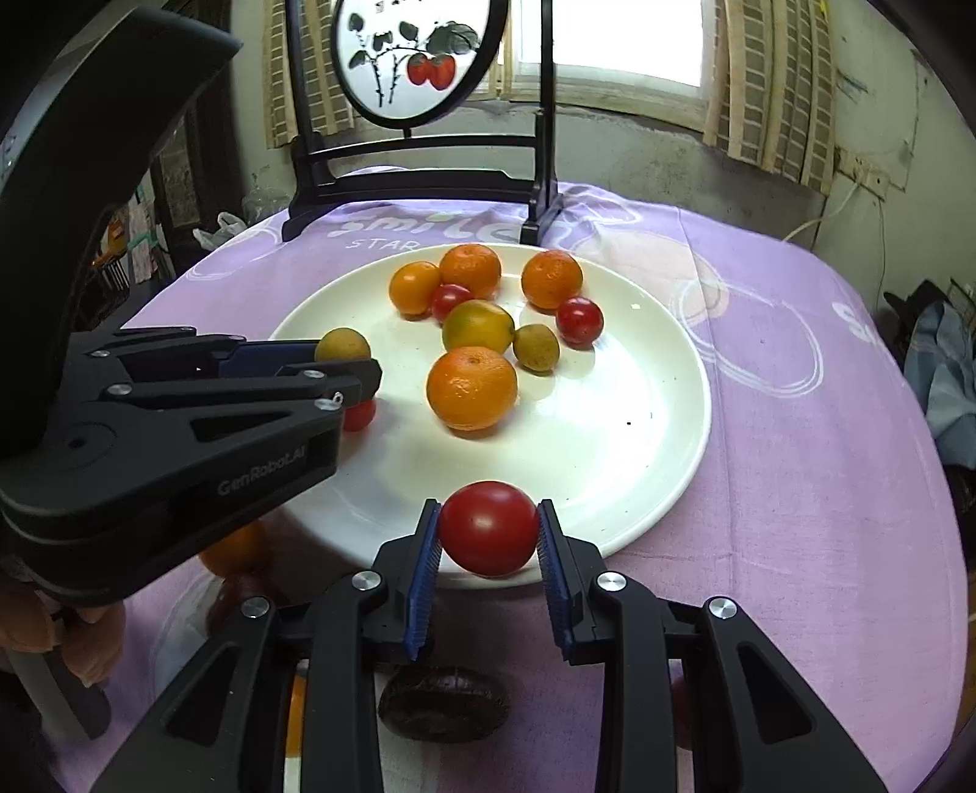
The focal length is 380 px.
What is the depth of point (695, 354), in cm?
19.1
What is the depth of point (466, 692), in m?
0.09
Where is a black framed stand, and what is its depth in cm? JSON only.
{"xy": [320, 191], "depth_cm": 44.0}
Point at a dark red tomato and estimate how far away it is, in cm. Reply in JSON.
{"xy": [489, 521], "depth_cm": 10.3}
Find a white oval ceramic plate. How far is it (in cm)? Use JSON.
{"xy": [608, 436], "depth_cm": 18.9}
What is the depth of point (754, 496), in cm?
16.1
